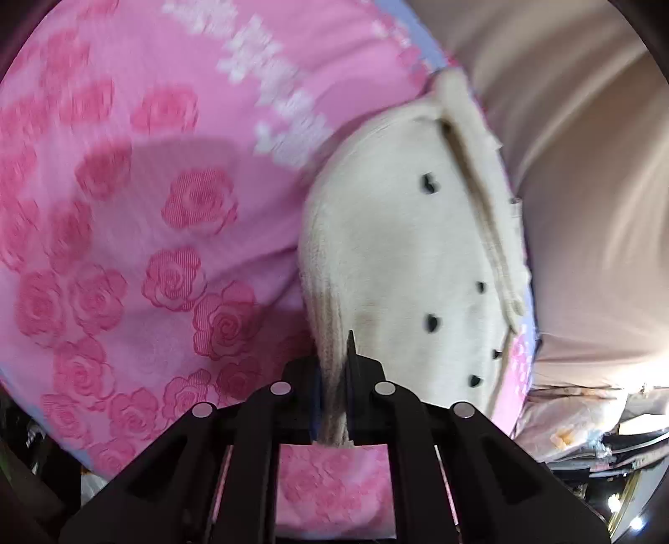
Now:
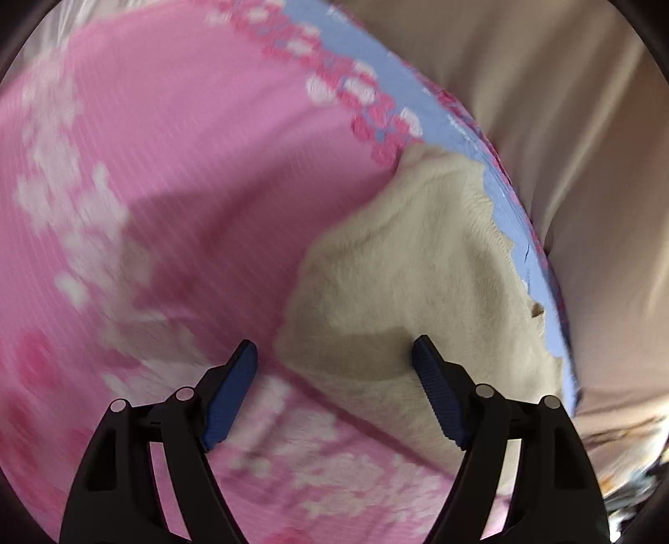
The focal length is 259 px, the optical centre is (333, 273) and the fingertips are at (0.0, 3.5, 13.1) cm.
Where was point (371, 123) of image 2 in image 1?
[407, 60]
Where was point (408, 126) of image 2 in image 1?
[428, 70]
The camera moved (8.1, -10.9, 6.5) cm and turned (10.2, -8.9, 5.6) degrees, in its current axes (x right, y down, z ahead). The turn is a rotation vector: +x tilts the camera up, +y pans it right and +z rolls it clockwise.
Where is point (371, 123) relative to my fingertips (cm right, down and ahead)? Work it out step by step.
Match in image 1: (407, 60)
Lens distortion: too large to triangulate
Depth ≈ 21.9 cm
Right of the camera ≈ 3.7 cm
Down from the camera ≈ -14.5 cm
From the fingertips = (right, down, depth) - fingertips = (3.7, -14.5, 21.9) - (0.0, 3.5, 13.1) = (3.7, -18.0, 8.8) cm
Is that point where the fingertips would close? no
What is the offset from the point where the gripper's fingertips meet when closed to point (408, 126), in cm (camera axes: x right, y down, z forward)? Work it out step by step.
Match in image 1: (428, 70)
Lens distortion: too large to triangulate
Depth ≈ 25.2 cm
Right of the camera ≈ 8.6 cm
Down from the camera ≈ -16.7 cm
From the fingertips = (right, down, depth) - fingertips = (8.6, -16.7, 25.2) - (0.0, 3.5, 13.1) = (8.6, -20.2, 12.1) cm
Is that point where the fingertips would close? no
